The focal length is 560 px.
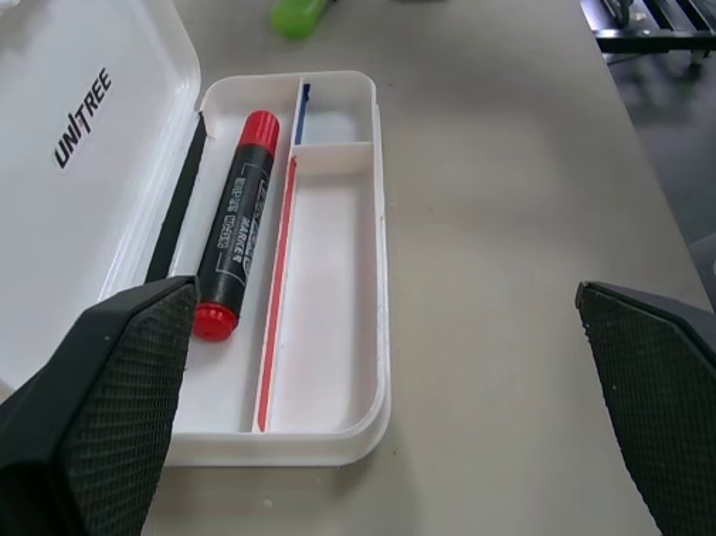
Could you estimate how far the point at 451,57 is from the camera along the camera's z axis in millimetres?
276

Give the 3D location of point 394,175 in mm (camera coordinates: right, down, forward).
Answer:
(14, -36, 221)

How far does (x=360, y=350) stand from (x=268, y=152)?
0.091m

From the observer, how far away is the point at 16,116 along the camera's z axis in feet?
0.452

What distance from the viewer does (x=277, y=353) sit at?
0.167m

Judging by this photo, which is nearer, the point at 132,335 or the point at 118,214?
the point at 132,335

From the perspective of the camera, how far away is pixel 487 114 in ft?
0.799

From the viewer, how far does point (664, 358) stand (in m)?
0.077

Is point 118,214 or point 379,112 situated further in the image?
point 379,112

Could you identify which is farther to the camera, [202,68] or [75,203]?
[202,68]

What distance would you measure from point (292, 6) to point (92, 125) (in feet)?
0.533

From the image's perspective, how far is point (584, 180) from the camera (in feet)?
0.705

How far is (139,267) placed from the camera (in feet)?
0.580

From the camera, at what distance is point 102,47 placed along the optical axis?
0.595 ft

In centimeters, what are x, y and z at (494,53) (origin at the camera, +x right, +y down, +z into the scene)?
(6.7, -10.6, 27.6)

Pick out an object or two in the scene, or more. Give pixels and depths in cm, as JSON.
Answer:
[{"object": "red marker", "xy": [230, 227], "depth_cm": 18.4}]

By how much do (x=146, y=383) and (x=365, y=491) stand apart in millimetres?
83

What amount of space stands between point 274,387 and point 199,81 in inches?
5.85
